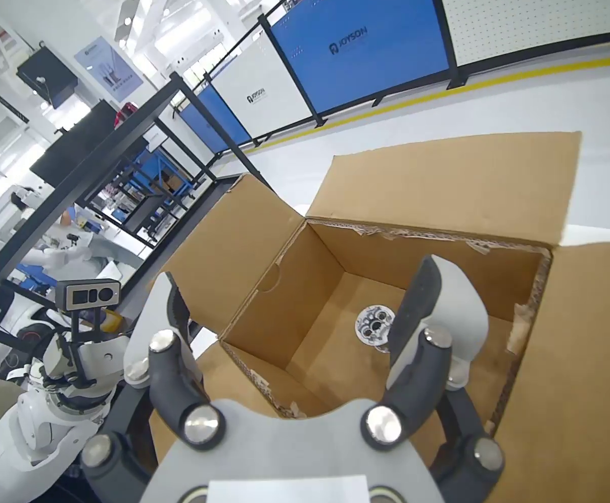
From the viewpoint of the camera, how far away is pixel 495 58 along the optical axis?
1615 mm

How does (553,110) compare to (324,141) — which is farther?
(324,141)

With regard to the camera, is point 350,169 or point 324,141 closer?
point 350,169

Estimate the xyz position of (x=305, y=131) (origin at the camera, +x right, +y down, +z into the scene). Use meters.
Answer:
(-0.017, -1.469, 3.010)

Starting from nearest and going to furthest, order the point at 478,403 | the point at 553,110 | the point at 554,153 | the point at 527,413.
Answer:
the point at 527,413 → the point at 554,153 → the point at 478,403 → the point at 553,110

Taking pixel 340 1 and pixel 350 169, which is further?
pixel 340 1

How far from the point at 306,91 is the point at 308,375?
304.7 cm

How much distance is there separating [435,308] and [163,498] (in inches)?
3.25

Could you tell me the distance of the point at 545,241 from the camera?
0.612 feet

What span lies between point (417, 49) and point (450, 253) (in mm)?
2374

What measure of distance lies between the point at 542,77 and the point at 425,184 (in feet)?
6.84

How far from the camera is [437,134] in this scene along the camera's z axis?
1.64 meters

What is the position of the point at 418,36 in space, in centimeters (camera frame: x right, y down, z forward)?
(87.0, -164.7, 175.0)

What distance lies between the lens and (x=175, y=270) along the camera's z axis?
0.33m

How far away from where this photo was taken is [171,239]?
0.88 metres

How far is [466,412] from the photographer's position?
0.246 feet

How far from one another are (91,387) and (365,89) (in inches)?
111.58

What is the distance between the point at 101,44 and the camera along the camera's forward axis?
2.52 metres

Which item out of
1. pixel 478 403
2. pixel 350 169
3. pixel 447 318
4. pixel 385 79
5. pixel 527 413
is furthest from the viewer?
pixel 385 79

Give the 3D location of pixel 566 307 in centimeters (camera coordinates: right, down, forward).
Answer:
(17.2, 3.7, 15.0)

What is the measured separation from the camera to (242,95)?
3196 millimetres

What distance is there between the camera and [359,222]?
320mm
